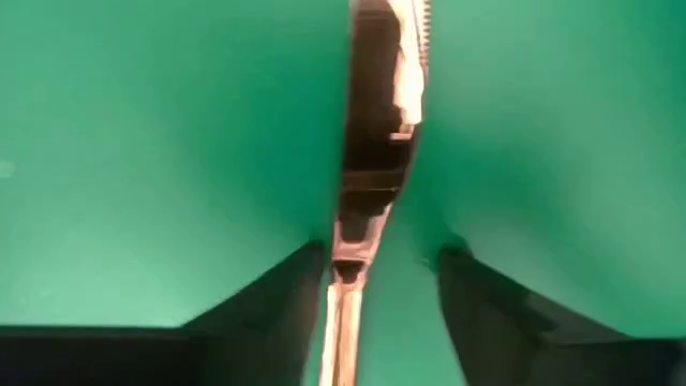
(1) In three-dimensional space, how far apart are the point at (626, 127) and the knife located at (369, 150) (cm)? Roughly is fine.
Solution: 7
(2) Please compute the straight-line distance between the point at (340, 59) and the point at (540, 137). Report lengths in cm. Roughly is fine.
Solution: 6
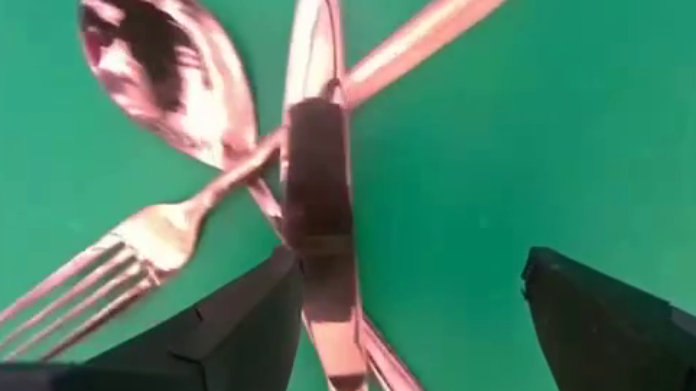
(3) In three-dimensional space, how far apart are the fork located at (129, 253) and the spoon located at (166, 65) (cm)? Roughly is fine.
Solution: 5
(4) Please compute the straight-line distance between the knife located at (324, 188) and the point at (588, 377). Report lengths in cm. Roughly is fine.
Solution: 7
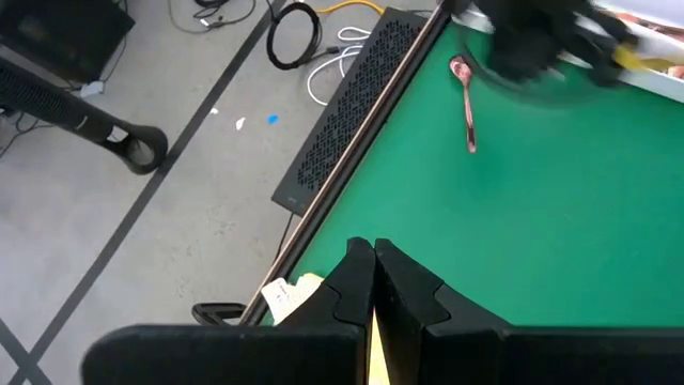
(5) In three-dimensional space, how far apart are the spoon located at (468, 104) and the point at (65, 78) (cm)? Roughly is fine.
Solution: 228
(6) Please compute the straight-line distance between the point at (398, 204) and the black strip located at (353, 107). Report lengths in cm. Roughly is fine.
Solution: 44
